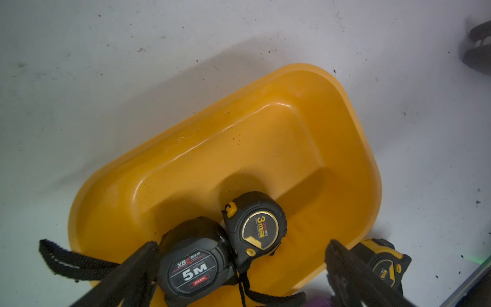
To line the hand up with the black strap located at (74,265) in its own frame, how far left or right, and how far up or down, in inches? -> 4.6 inches to the left / 1.3 inches down
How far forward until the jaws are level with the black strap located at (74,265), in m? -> 0.011 metres
